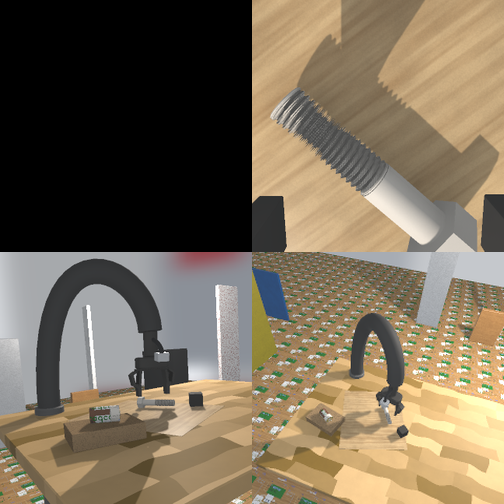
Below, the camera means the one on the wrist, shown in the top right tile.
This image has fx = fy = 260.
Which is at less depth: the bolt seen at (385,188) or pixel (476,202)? bolt seen at (385,188)
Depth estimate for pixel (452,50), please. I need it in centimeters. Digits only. 13.5
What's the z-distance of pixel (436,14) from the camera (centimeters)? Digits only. 13.1
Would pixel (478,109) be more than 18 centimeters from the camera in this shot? No.
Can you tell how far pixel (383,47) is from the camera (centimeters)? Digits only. 13.3
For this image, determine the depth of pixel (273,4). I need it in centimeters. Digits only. 12.7
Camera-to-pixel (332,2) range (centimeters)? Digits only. 12.8
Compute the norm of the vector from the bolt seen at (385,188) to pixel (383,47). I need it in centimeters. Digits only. 7.0
